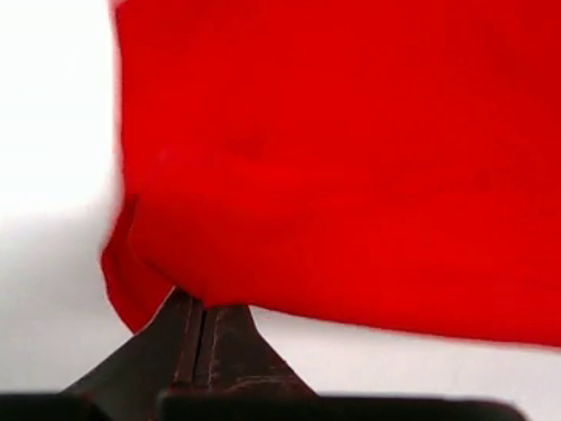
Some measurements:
What's the range from the camera to the spot at pixel [48, 22]?

13.6 in.

Next: depth of the spot at pixel [172, 143] minus depth of the spot at pixel [205, 325].

9.5 in.

What distance separates the spot at pixel [234, 135] from the camera?

13.8 in.

